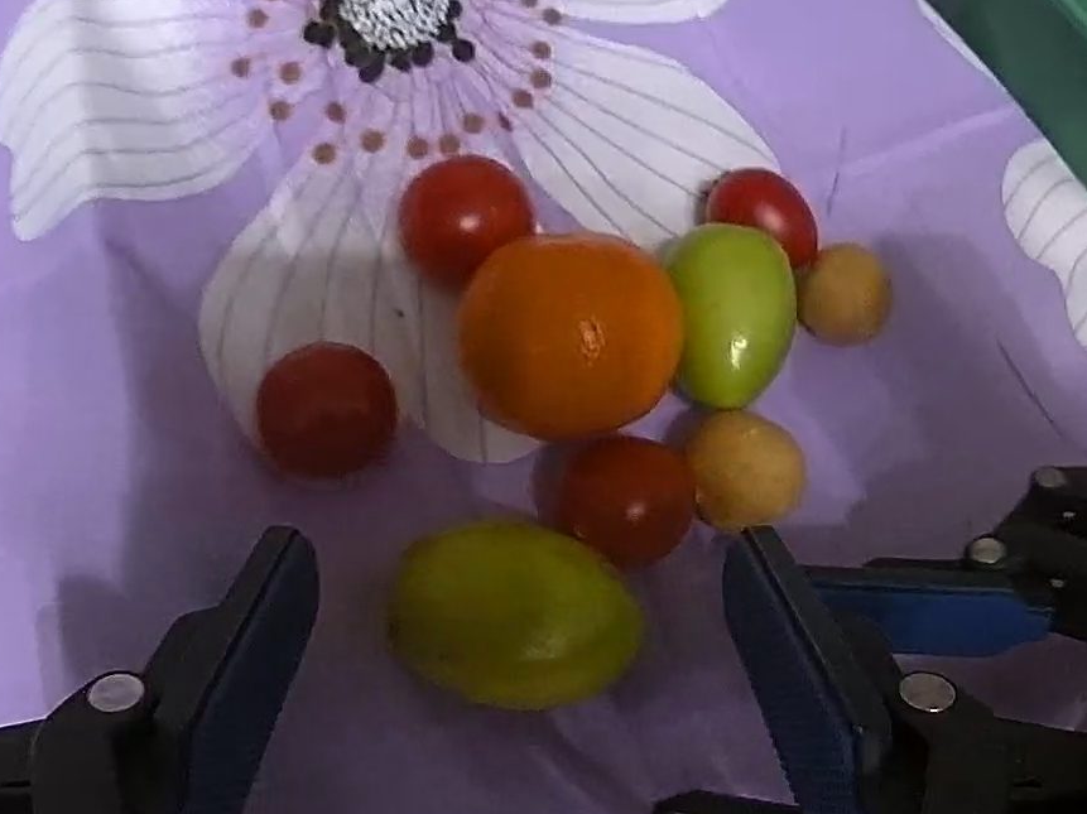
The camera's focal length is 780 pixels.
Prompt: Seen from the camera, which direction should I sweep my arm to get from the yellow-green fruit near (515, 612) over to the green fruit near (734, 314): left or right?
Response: right

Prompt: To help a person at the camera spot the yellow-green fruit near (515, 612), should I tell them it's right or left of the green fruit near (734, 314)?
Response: left

